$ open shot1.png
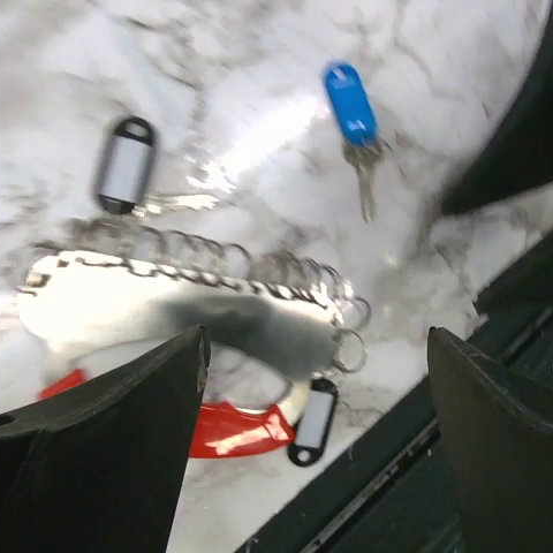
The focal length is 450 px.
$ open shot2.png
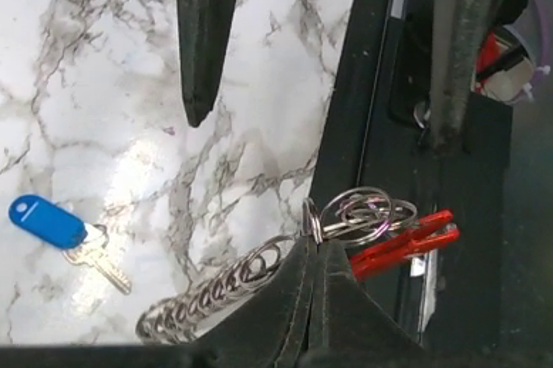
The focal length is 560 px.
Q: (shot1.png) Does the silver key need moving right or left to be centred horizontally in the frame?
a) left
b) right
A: a) left
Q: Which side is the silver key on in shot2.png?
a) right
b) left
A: b) left
